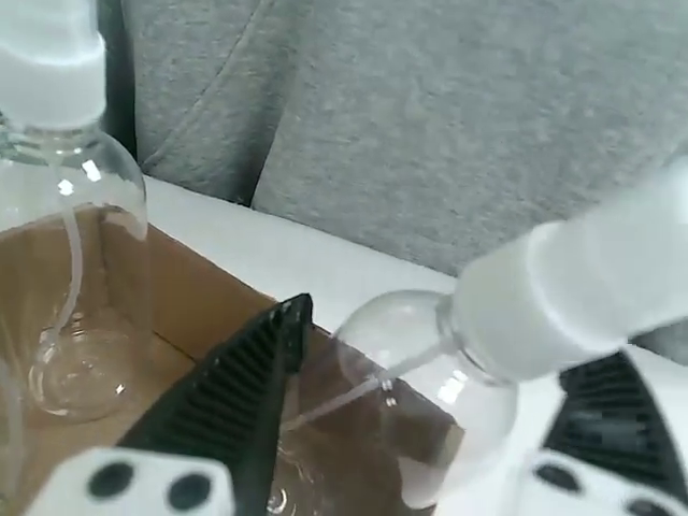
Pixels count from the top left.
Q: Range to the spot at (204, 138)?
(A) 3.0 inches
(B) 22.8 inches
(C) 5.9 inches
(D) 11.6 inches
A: (D)
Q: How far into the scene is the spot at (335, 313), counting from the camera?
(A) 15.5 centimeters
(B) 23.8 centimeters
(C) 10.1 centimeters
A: (B)
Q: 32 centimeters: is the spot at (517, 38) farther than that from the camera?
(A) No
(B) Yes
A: (A)
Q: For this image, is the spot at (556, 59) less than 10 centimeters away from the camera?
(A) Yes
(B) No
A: (B)
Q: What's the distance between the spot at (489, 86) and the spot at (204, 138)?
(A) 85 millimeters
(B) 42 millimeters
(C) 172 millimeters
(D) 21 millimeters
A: (C)
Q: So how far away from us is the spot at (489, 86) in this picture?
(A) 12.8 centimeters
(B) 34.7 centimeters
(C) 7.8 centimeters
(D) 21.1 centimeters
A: (D)
